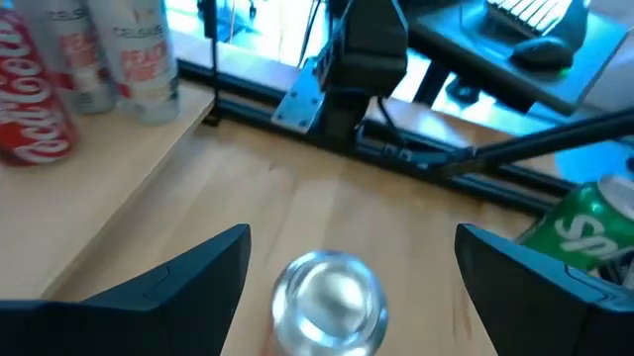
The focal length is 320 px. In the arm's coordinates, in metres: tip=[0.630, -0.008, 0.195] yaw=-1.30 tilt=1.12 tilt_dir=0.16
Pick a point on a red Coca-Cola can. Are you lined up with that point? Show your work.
Red Coca-Cola can: pixel (38, 136)
Where the gripper would land, going straight down: (311, 316)
Gap right in the picture ≈ -0.215 m
Gap up in the picture ≈ 0.139 m
Picture right, in the arm's axes = (cos(yaw), sin(yaw)) = (cos(-1.30), sin(-1.30)) = (0.267, -0.964)
Picture up, in the arm's axes = (-sin(yaw), cos(yaw)) = (0.964, 0.267)
Move = gap right × picture right + gap up × picture up = -0.215 × (0.267, -0.964) + 0.139 × (0.964, 0.267) = (0.077, 0.244) m
New position = tip + move = (0.630, -0.008) + (0.077, 0.244) = (0.707, 0.236) m
Distance to move = √(0.077² + 0.244²) = 0.256 m
Lined up (within 0.02 m)? 0.256 ≥ 0.02, so no
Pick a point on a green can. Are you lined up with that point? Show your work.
Green can: pixel (581, 233)
Where the gripper would land, going straight down: (311, 316)
Gap right in the picture ≈ 0.256 m
Gap up in the picture ≈ 0.103 m
Picture right, in the arm's axes = (cos(yaw), sin(yaw)) = (cos(-1.30), sin(-1.30)) = (0.267, -0.964)
Picture up, in the arm's axes = (-sin(yaw), cos(yaw)) = (0.964, 0.267)
Move = gap right × picture right + gap up × picture up = 0.256 × (0.267, -0.964) + 0.103 × (0.964, 0.267) = (0.168, -0.219) m
New position = tip + move = (0.630, -0.008) + (0.168, -0.219) = (0.798, -0.227) m
Distance to move = √(0.168² + (-0.219)²) = 0.276 m
Lined up (within 0.02 m)? 0.276 ≥ 0.02, so no
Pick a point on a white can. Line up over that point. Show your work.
White can: pixel (131, 21)
Where the gripper would land, going straight down: (311, 316)
Gap right in the picture ≈ -0.156 m
Gap up in the picture ≈ 0.207 m
Picture right, in the arm's axes = (cos(yaw), sin(yaw)) = (cos(-1.30), sin(-1.30)) = (0.267, -0.964)
Picture up, in the arm's axes = (-sin(yaw), cos(yaw)) = (0.964, 0.267)
Move = gap right × picture right + gap up × picture up = -0.156 × (0.267, -0.964) + 0.207 × (0.964, 0.267) = (0.158, 0.206) m
New position = tip + move = (0.630, -0.008) + (0.158, 0.206) = (0.788, 0.198) m
Distance to move = √(0.158² + 0.206²) = 0.260 m
Lined up before the move (within 0.02 m)? 0.260 ≥ 0.02, so no
